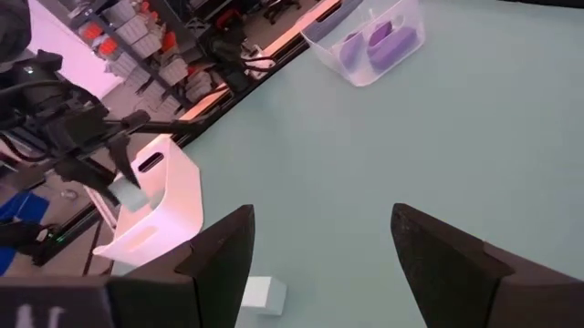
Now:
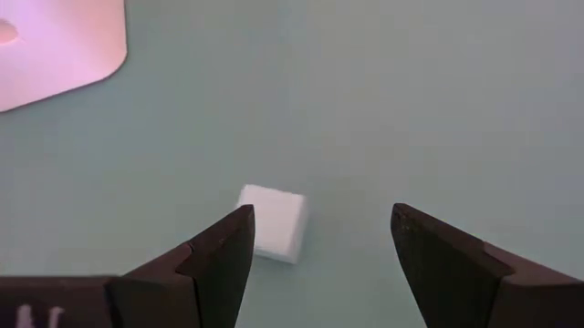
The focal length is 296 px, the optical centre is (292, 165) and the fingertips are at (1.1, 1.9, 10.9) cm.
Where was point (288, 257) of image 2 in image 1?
[272, 310]
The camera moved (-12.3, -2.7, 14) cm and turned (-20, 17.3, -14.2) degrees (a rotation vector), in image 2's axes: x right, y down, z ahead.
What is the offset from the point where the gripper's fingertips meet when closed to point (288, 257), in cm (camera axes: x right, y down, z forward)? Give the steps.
Same point in image 1: (272, 310)
Lens distortion: small
Corrected for the turn = (272, 310) rotated by (20, -17.3, 14.2) degrees = (161, 183)
Parallax in x = 161 - 288 = -127 px
Pixels from centre = 161 - 292 = -131 px
Depth = (focal length · move right - pixels from centre · move ahead) / parallax = (296 · (-12.3) - (-131) · 14) / (-127) = (-3640.8 - (-1834)) / (-127) = -1806.8 / (-127) = 14.2 cm
Right of the camera = (x - centre x) · depth / focal length = (288 - 292) · 14.2 / 296 = -0.2 cm
Down from the camera = (y - centre y) · depth / focal length = (257 - 165) · 14.2 / 296 = 4.4 cm
Offset = (right, down, depth) - fingertips = (-0.2, 4.4, 14.2) - (1.1, 1.9, 10.9) = (-1.3, 2.5, 3.3) cm
Would the fingertips close on that exact spot? no
